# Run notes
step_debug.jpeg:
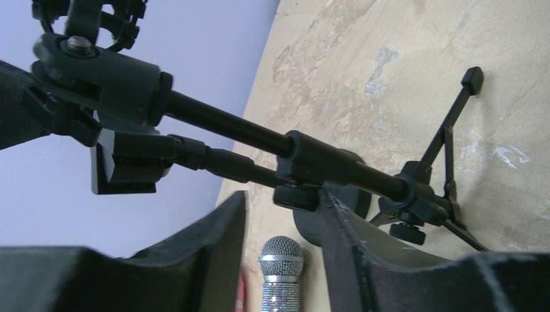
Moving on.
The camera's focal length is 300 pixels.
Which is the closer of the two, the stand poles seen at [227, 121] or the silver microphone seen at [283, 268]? Checking the stand poles seen at [227, 121] against the silver microphone seen at [283, 268], the one with less depth is the stand poles.
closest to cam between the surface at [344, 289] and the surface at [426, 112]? Out of the surface at [344, 289] and the surface at [426, 112], closest to the camera is the surface at [344, 289].
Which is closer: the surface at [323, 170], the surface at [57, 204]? Of the surface at [323, 170] and the surface at [57, 204], the shallower in depth is the surface at [323, 170].
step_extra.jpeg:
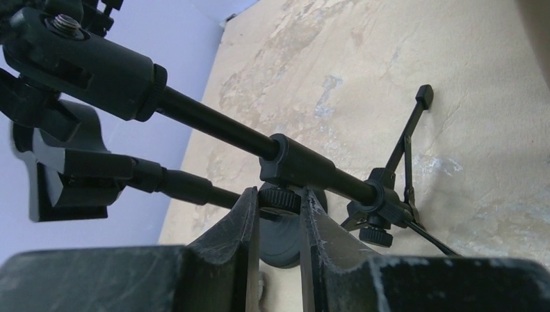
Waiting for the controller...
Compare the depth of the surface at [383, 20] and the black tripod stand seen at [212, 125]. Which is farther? Between the surface at [383, 20] and the black tripod stand seen at [212, 125], the more distant from the lens is the surface at [383, 20].
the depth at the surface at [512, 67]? Seen from the camera, the surface at [512, 67] lies at a depth of 8.8 in.
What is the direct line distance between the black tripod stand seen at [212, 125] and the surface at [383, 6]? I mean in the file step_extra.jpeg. The black tripod stand seen at [212, 125] and the surface at [383, 6] are 12.1 in apart.
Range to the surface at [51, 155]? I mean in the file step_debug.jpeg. From where the picture was taken, the surface at [51, 155] is about 21.0 in away.
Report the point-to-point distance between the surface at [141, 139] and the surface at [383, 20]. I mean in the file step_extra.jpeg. Measured point to point, the surface at [141, 139] and the surface at [383, 20] are 19.7 in apart.
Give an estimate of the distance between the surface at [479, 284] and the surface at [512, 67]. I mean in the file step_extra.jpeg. Straight-line distance, the surface at [479, 284] to the surface at [512, 67]: 10.3 in.
